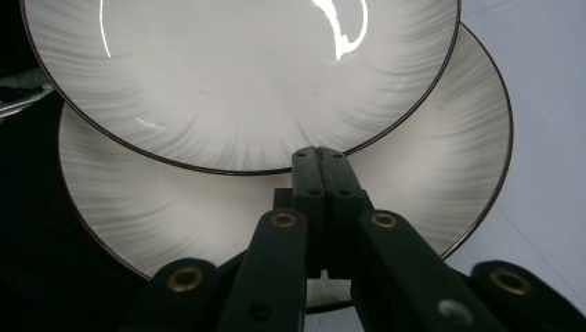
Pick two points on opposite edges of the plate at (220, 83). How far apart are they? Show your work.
Actual span: about 15.0 cm
Edges: (57, 87), (431, 87)
Apparent span = 431 - 57 = 374 px
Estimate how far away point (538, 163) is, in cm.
14.9
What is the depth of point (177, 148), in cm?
12.9
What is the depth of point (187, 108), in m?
0.152
